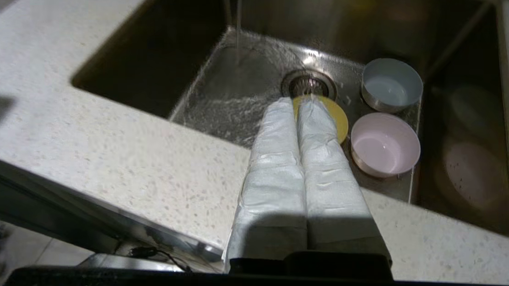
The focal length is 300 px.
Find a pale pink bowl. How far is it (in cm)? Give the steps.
Pixel: (385, 140)
Opposite edges: (351, 146), (419, 143)
Size in pixels = sqrt((419 - 351)^2 + (146 - 143)^2) = 68 px
Physical size: about 11.6 cm
Depth = focal length * physical size / size in pixels = 300 * 11.6 / 68 = 51.2 cm
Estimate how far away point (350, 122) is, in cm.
57.5
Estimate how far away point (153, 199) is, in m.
0.268
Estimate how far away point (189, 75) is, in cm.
59.8
